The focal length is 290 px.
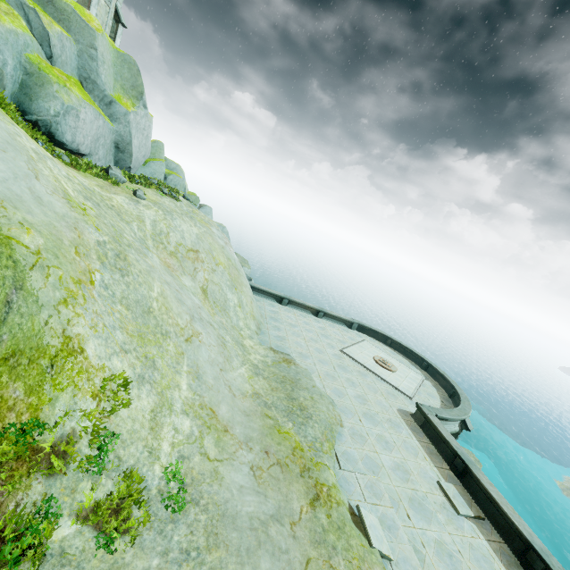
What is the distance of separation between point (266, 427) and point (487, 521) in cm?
974

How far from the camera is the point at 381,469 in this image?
11.7 metres

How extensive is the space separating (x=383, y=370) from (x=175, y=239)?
668 inches

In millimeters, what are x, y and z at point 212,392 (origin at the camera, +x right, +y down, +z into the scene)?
(-2605, 3859, 10233)

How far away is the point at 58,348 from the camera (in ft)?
20.7

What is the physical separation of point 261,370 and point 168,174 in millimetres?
18125

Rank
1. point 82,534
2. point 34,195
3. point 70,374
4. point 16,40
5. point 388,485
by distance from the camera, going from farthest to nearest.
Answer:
point 16,40 → point 388,485 → point 34,195 → point 70,374 → point 82,534

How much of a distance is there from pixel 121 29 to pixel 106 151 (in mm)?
14888

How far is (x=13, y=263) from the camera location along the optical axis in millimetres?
5884

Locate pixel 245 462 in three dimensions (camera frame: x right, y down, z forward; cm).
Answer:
(-121, 539, 869)

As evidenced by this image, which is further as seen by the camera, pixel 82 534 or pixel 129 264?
pixel 129 264

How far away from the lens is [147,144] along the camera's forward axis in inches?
794

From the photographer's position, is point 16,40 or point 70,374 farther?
point 16,40

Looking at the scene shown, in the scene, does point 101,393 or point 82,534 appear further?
point 101,393

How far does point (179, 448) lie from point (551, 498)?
167 feet

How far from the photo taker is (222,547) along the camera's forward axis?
21.0ft

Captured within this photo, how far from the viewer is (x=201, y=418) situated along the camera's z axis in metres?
8.98

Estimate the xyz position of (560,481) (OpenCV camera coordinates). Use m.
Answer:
(37.03, 26.48, 38.39)

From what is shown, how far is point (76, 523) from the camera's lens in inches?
216

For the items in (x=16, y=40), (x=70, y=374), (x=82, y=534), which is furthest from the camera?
(x=16, y=40)

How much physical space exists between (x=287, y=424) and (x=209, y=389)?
333cm

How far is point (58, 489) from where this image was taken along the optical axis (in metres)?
5.68

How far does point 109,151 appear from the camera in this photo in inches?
698
